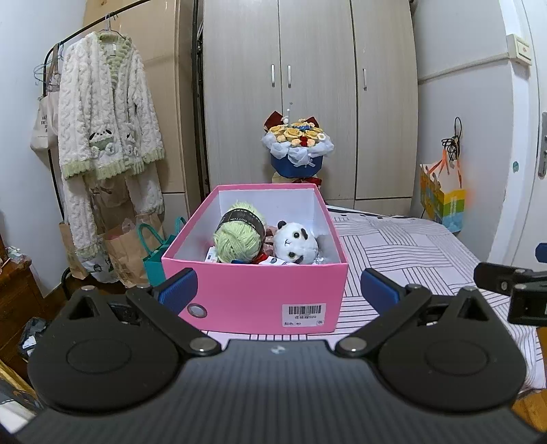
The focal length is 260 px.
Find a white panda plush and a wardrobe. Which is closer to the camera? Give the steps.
White panda plush: at (295, 245), depth ≈ 38.9 cm
Wardrobe: at (338, 62), depth ≈ 101.0 cm
Comparison: 38.9 < 101.0
Closer: white panda plush
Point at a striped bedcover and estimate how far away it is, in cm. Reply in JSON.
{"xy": [409, 250], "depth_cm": 46.6}
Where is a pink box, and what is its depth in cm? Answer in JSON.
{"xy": [251, 299], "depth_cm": 26.9}
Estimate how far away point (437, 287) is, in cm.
35.3
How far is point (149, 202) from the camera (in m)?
1.223
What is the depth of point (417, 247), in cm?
47.9
